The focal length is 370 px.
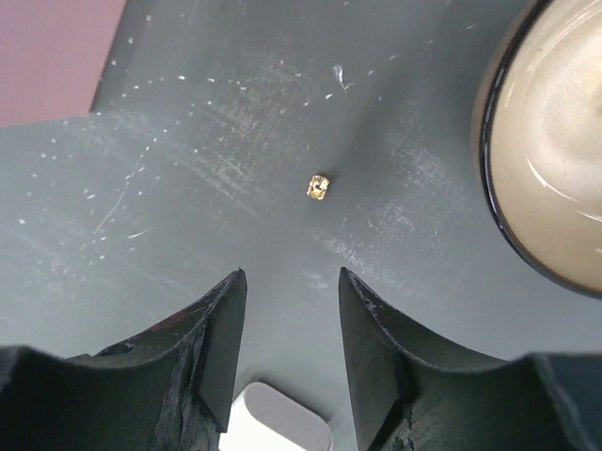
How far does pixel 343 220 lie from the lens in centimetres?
20.8

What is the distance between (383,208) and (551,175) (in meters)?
0.08

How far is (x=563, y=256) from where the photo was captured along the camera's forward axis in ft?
0.47

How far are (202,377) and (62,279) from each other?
226 mm

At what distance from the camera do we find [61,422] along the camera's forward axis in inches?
1.47

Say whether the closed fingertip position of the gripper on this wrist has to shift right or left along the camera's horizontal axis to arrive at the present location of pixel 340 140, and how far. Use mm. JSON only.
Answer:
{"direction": "right", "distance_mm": 24}

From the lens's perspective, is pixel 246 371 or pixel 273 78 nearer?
pixel 273 78

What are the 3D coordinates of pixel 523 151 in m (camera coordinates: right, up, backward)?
(0.102, 0.035, -0.167)

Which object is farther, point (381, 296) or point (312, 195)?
point (381, 296)

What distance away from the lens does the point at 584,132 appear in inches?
6.46

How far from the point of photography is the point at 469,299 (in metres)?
0.21

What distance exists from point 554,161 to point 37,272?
1.045ft

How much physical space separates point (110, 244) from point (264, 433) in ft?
0.52

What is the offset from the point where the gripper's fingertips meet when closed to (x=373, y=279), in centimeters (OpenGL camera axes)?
(4.7, -1.0, -7.0)

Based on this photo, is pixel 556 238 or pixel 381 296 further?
pixel 381 296

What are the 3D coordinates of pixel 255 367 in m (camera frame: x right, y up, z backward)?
(-0.032, -0.098, -0.258)

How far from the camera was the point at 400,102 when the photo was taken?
181 millimetres

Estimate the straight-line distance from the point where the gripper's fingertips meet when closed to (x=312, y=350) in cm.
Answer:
11.5

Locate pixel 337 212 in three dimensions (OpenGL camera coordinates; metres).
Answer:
(0.020, 0.009, -0.207)

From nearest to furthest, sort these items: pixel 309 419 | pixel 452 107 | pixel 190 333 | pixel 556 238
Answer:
pixel 190 333, pixel 556 238, pixel 452 107, pixel 309 419

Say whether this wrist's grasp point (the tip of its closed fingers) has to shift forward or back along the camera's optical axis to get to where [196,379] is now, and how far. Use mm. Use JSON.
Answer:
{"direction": "back", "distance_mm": 75}

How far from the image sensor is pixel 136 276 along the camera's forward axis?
24.3cm

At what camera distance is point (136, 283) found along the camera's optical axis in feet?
0.80

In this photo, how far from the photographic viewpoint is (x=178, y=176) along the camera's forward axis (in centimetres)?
21.2

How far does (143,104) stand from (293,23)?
0.09 m

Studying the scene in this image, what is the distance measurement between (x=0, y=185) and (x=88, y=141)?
7.4cm

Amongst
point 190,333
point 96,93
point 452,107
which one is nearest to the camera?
point 190,333
